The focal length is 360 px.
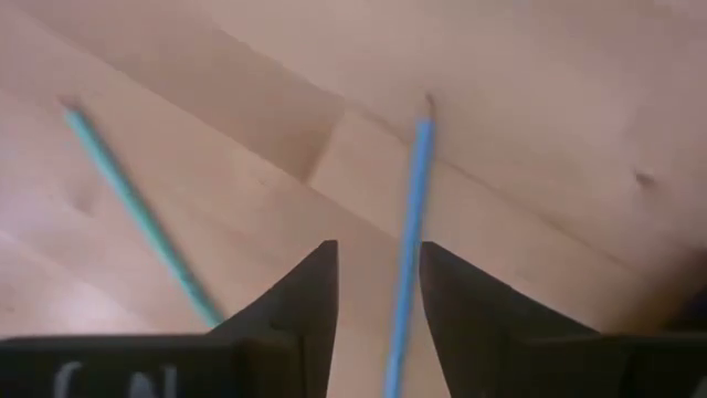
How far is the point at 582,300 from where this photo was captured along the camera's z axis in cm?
16.3

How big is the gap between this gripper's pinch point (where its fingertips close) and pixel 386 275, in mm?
76

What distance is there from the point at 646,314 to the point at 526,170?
8.5cm

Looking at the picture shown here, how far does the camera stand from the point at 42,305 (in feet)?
0.804

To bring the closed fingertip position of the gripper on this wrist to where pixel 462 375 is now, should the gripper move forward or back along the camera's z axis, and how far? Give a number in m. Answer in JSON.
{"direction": "back", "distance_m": 0.033}

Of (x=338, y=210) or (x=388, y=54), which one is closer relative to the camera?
(x=388, y=54)

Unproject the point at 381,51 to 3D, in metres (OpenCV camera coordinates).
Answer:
(0.012, -0.065, 0.157)

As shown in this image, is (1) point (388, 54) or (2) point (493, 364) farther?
(1) point (388, 54)

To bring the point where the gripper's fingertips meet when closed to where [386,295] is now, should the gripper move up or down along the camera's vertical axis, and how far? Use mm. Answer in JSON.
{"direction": "down", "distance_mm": 31}

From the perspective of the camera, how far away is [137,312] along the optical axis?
0.742 feet

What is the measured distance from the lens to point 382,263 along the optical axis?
0.180 metres

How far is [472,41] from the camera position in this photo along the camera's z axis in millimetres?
148

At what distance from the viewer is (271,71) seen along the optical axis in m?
0.170

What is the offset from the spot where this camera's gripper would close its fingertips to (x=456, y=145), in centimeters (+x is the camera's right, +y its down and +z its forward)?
(3.6, -4.2, 5.0)

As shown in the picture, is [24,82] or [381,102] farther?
[24,82]

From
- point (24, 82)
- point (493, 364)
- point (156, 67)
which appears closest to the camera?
point (493, 364)

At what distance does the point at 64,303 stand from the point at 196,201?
0.448ft

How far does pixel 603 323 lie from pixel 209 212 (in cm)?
20.4

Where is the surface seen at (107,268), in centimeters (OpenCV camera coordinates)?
(-15.4, 4.4, 22.3)

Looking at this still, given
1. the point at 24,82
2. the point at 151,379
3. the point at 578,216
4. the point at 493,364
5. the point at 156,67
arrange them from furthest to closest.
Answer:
the point at 24,82 > the point at 156,67 > the point at 578,216 > the point at 493,364 > the point at 151,379

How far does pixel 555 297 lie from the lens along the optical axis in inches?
6.53

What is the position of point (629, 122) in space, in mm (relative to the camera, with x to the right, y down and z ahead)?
(111, -31, 143)

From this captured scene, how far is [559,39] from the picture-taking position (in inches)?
5.55

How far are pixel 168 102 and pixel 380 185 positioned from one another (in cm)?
11.9

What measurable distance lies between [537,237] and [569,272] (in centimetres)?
2.2

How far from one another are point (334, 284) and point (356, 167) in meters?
0.096

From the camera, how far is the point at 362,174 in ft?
0.564
